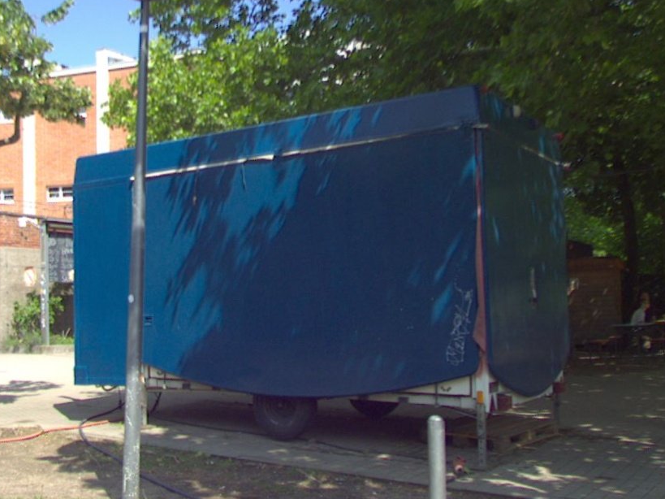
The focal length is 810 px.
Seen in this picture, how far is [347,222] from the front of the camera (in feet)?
24.0

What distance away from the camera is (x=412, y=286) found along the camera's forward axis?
701 cm

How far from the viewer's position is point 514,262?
7086 millimetres

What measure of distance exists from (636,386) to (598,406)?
10.9 ft

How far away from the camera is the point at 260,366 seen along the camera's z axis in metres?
7.65

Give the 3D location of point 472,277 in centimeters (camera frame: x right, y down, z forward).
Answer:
(107, 22, 684)

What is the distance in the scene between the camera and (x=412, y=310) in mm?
7005

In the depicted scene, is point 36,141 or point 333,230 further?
point 36,141

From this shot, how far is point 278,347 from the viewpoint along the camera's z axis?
7.56 meters

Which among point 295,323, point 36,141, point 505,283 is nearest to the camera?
point 505,283

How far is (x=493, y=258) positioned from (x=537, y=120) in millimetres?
2076

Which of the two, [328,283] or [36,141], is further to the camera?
[36,141]

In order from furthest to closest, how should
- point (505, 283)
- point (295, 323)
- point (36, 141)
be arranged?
point (36, 141), point (295, 323), point (505, 283)

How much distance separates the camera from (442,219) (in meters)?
6.90

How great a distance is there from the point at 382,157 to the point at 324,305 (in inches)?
52.9

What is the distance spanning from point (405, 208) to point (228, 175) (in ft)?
6.04

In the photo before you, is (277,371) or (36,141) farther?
(36,141)

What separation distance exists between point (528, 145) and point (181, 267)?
3.40m

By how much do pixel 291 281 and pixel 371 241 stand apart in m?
0.84

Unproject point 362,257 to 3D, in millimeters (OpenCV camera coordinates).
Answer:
(240, 66, 7240)

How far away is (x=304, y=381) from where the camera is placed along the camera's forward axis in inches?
292

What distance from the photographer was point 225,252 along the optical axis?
791cm

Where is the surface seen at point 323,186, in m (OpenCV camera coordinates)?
(-0.09, -0.55, 7.44)
